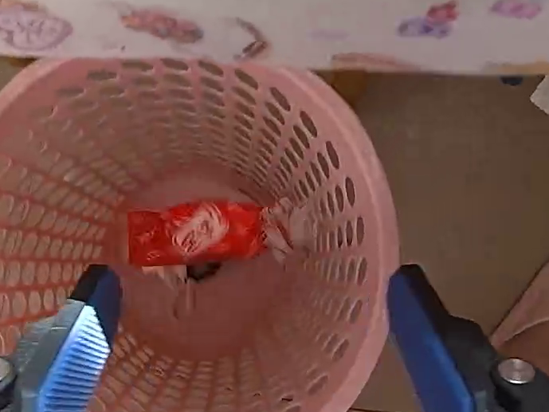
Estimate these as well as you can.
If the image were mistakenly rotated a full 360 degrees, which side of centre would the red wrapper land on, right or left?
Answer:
left
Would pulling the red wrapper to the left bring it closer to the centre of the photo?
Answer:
no
